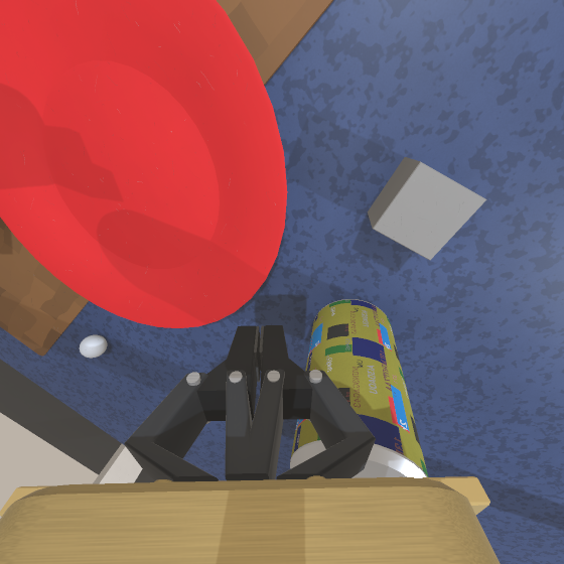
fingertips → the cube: 4.2 in.
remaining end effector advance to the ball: 4.7 in.
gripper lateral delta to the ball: 8.1 in left.
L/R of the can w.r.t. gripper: Right.
